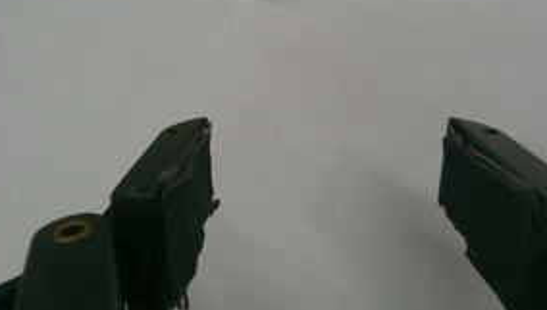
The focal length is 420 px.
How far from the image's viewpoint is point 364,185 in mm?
138

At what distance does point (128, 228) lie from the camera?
0.070 meters

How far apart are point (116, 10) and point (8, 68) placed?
5.9 cm

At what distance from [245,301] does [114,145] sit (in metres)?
0.082

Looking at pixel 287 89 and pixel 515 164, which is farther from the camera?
pixel 287 89

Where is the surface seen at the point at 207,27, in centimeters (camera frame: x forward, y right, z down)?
(18.4, -2.9, -5.7)

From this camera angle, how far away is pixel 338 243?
0.435ft

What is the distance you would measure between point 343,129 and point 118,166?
87mm

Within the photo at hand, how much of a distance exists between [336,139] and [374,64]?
34 millimetres

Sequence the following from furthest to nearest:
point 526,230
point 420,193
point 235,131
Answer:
point 235,131
point 420,193
point 526,230

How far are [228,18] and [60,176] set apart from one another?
0.311 feet

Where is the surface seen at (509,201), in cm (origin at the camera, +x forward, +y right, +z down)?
(7.2, 4.2, 0.8)

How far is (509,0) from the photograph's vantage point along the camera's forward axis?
0.152 meters

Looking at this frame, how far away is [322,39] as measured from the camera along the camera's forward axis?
0.166 metres

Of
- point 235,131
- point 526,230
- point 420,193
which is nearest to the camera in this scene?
point 526,230

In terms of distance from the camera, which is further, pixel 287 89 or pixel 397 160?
pixel 287 89

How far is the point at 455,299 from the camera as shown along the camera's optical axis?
0.390 ft

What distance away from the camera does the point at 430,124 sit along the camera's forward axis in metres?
0.141

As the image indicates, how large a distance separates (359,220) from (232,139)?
0.055 meters

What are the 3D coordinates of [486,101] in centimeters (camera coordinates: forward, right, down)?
(13.9, 7.3, -1.8)

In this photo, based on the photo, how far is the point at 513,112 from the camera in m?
0.135

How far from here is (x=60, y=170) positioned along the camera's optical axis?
17.0cm
